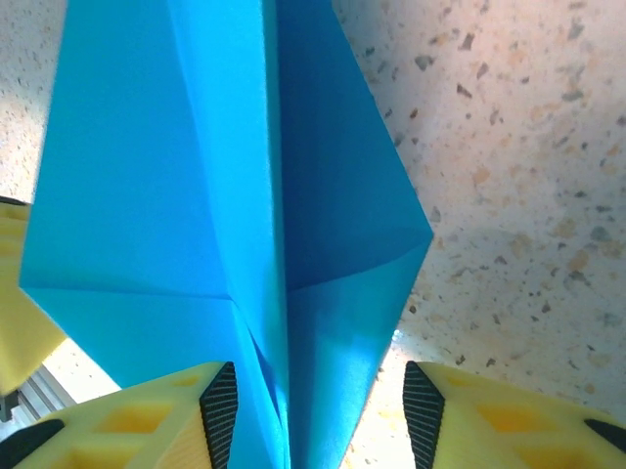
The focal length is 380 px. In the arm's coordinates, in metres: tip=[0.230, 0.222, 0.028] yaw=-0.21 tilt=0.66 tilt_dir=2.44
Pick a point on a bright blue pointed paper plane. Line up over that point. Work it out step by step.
Bright blue pointed paper plane: pixel (159, 161)
Spot straight below the gripper: (344, 361)
Error right in the image: about -0.050 m
Error up in the image: about 0.054 m
Image right, in the arm's axes = (cos(yaw), sin(yaw)) = (cos(-0.21), sin(-0.21)) = (0.978, -0.208)
Image up, in the arm's axes = (-sin(yaw), cos(yaw)) = (0.208, 0.978)
Move = error right * image right + error up * image up = -0.050 * (0.978, -0.208) + 0.054 * (0.208, 0.978) = (-0.038, 0.063) m
New position = tip + move = (0.230, 0.222) + (-0.038, 0.063) = (0.192, 0.285) m
Length of the move = sqrt((-0.038)^2 + 0.063^2) = 0.074 m
Lined up before moving (within 0.02 m)? 0.074 >= 0.02, so no
